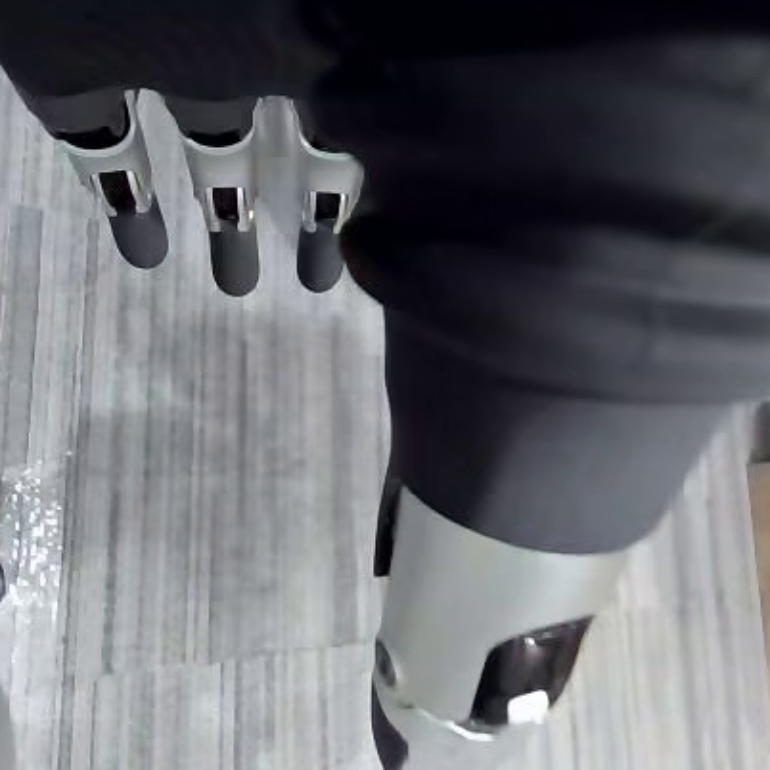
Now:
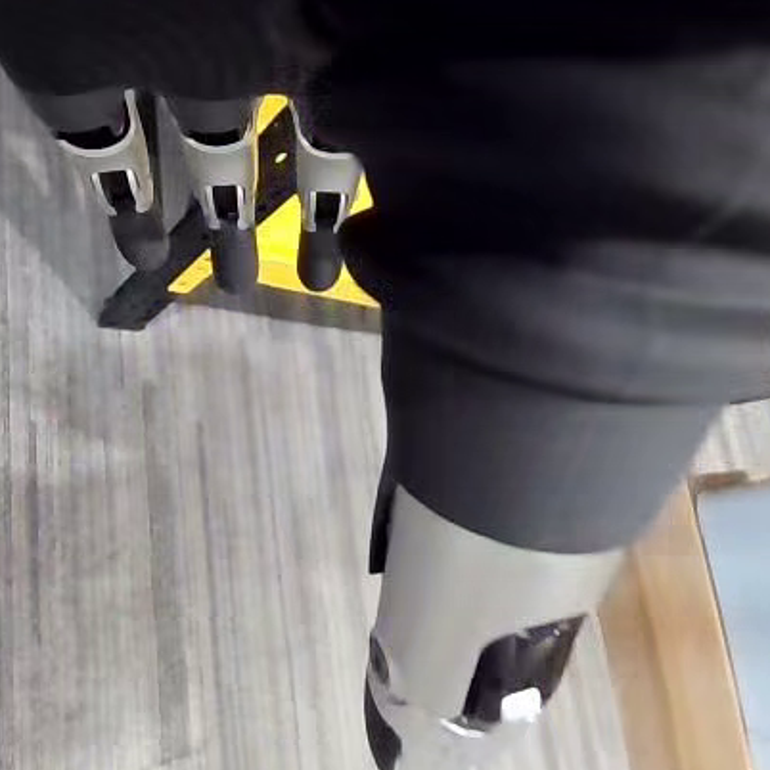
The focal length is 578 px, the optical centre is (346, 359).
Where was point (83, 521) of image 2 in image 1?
[277, 430]
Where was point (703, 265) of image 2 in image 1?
on the gripper
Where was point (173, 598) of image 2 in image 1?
[347, 506]
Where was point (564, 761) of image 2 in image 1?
[707, 730]
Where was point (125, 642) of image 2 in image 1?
[309, 537]
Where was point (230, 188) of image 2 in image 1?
on the gripper
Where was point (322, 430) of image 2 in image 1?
hidden
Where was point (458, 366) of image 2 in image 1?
on the gripper
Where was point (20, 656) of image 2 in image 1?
[229, 533]
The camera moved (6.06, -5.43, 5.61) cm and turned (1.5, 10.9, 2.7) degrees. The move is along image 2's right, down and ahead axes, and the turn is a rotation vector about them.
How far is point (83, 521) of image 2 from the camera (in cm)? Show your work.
Match in image 1: (277, 430)
Lens distortion: small
Without the rotation = (277, 430) rotated by (-1.5, -10.9, -2.7) degrees = (165, 455)
Shift in x = 165 - 83 = 82 px
Pixels from centre = 165 - 346 = -181 px
Depth = (focal length * move right - pixels from centre * move ahead) / shift = (578 * 6.06 - (-181) * 5.61) / 82 = (3502.68 - (-1015.41)) / 82 = 4518.09 / 82 = 55.1 cm
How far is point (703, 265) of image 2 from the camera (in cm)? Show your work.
Match in image 1: it moves with the camera, so can't triangulate
Depth by eye ~ 6.1 cm
